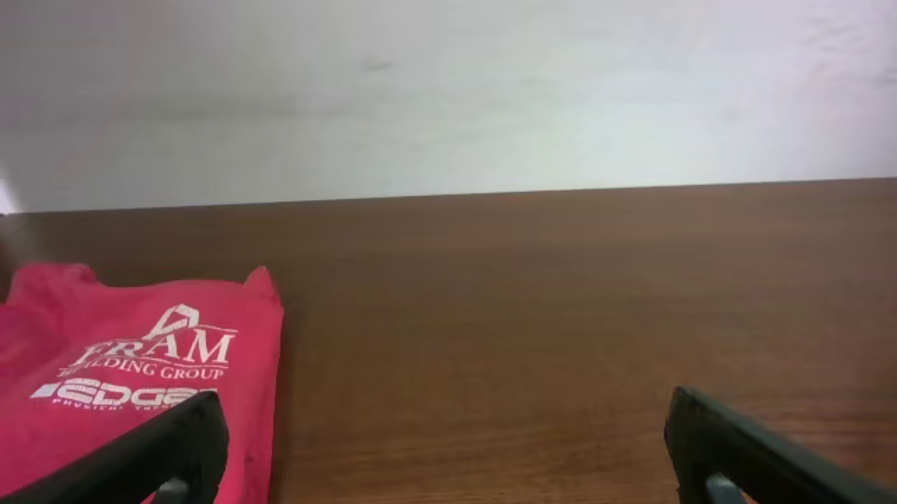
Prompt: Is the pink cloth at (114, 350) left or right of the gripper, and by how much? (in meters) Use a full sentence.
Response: Measured left/right from the fingertips, the pink cloth at (114, 350) sits 0.223 m left.

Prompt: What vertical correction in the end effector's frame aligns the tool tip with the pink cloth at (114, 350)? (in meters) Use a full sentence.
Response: For the arm to point straight at the pink cloth at (114, 350), its up/down shift in the tool frame is 0.118 m down.

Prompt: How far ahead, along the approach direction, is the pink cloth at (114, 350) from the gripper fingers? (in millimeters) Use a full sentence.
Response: In the gripper's forward direction, the gap from the tips to the pink cloth at (114, 350) measures 169 mm.

